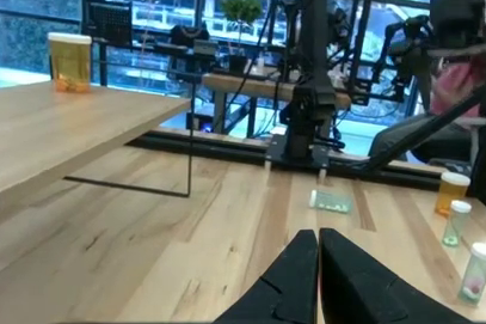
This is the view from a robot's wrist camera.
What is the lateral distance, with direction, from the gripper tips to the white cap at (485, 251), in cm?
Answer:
20.4 cm to the right
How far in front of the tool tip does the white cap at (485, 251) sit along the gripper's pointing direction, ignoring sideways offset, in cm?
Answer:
approximately 25.9 cm
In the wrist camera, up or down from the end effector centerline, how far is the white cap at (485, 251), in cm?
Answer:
15.4 cm down
